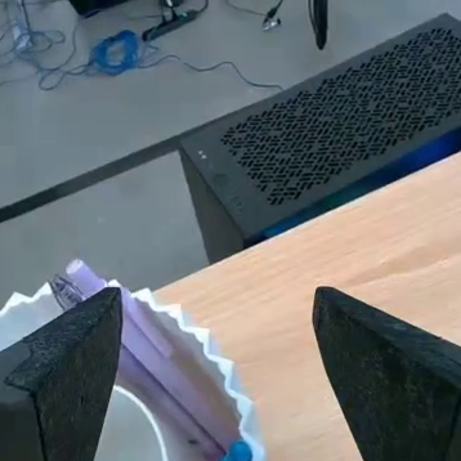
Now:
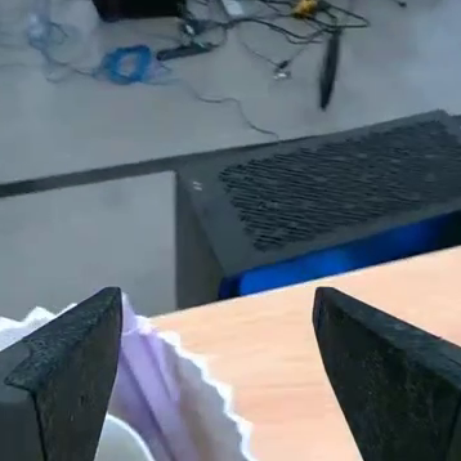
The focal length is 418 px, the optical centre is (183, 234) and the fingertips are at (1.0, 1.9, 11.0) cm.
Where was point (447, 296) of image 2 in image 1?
out of view
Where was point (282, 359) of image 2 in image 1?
[298, 301]
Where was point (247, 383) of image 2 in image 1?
[260, 333]
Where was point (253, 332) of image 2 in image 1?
[262, 281]
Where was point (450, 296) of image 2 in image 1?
out of view
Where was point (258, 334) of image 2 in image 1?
[267, 281]
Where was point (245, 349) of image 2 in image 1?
[257, 299]
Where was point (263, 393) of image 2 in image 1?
[276, 342]
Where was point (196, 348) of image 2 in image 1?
[208, 308]
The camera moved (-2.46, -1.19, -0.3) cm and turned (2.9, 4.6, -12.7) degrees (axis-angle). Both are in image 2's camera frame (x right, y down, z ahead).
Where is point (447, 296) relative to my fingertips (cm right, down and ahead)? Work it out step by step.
In image 1: out of view, so can't triangulate
Depth by eye ≈ 28.1 cm
Right of the camera ≈ 17.9 cm
Down from the camera ≈ 4.3 cm
Offset = (right, down, depth) - fingertips = (17.9, 4.3, 28.1) - (1.0, 1.9, 11.0) = (16.9, 2.4, 17.1) cm
Between the fingers? no
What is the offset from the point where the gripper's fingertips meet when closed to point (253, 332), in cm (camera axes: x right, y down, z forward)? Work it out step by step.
In image 1: (262, 281)
Lens distortion: small
Without the rotation = (262, 281) rotated by (-2.9, -4.6, 12.7) degrees = (214, 314)
Disparity in x = 214 - 253 = -39 px
Pixels from centre = 214 - 183 = 31 px
Depth = (focal length × move right - pixels from centre × move ahead) / disparity = (418 × (-2.46) - 31 × (-0.3)) / (-39) = (-1028.28 - (-9.3)) / (-39) = -1018.98 / (-39) = 26.1 cm
Right of the camera = (x - centre x) × depth / focal length = (253 - 183) × 26.1 / 418 = 4.4 cm
Down from the camera = (y - centre y) × depth / focal length = (332 - 234) × 26.1 / 418 = 6.1 cm
Offset = (right, down, depth) - fingertips = (4.4, 6.1, 26.1) - (1.0, 1.9, 11.0) = (3.4, 4.2, 15.1) cm
Between the fingers? no
